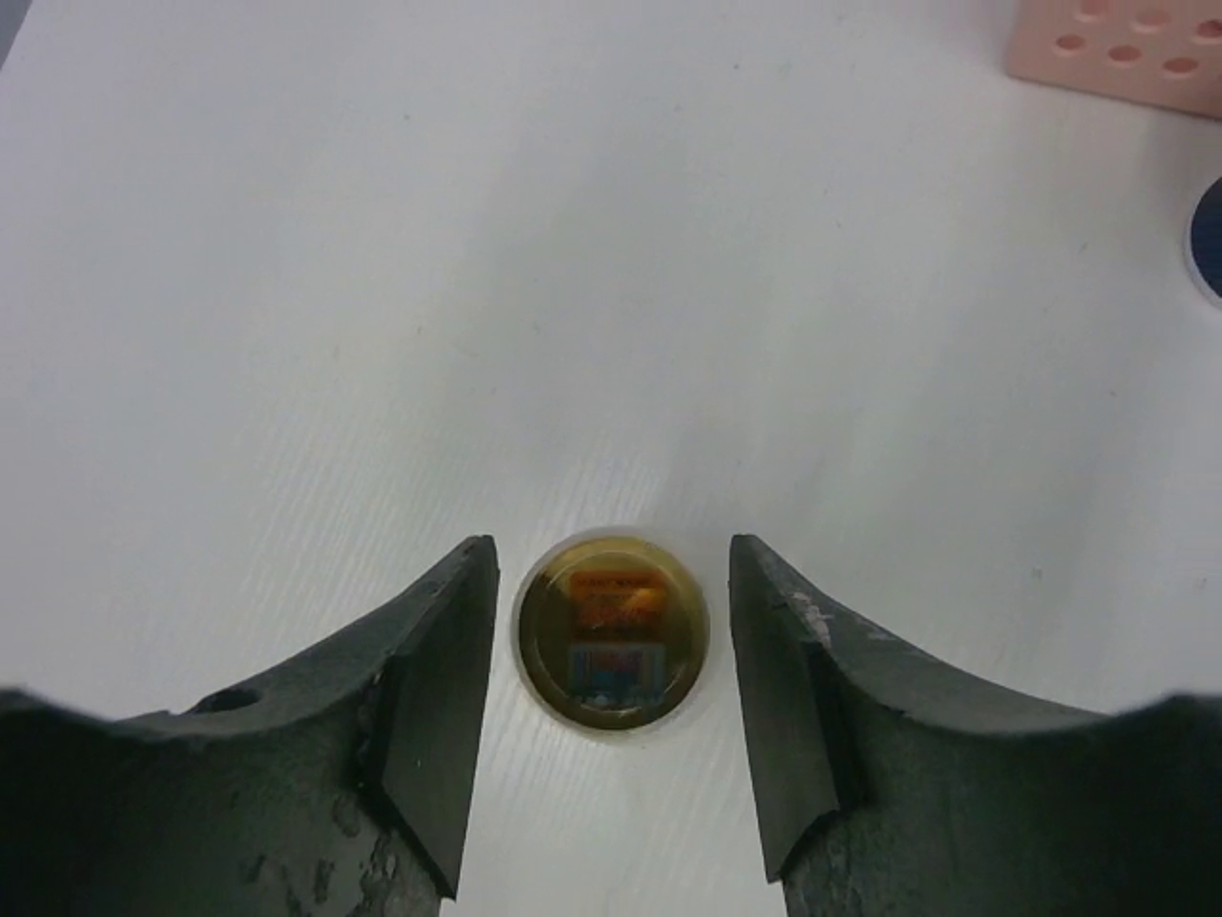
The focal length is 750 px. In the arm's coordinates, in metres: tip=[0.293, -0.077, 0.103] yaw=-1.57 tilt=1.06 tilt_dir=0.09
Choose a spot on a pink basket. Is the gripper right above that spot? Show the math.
Pink basket: pixel (1152, 52)
Going straight down, the gripper lands at: (656, 564)
Offset right in the picture ≈ 0.142 m
Offset up in the picture ≈ 0.138 m
Picture right, in the arm's axes = (cos(yaw), sin(yaw)) = (cos(-1.57), sin(-1.57)) = (0.001, -1.000)
Picture up, in the arm's axes = (-sin(yaw), cos(yaw)) = (1.000, 0.001)
Move = offset right · picture right + offset up · picture up = 0.142 · (0.001, -1.000) + 0.138 · (1.000, 0.001) = (0.138, -0.142) m
Target = tip + move = (0.293, -0.077) + (0.138, -0.142) = (0.431, -0.219) m
Distance to move = √(0.138² + (-0.142)²) = 0.198 m
Lined up (within 0.02 m)? 0.198 ≥ 0.02, so no
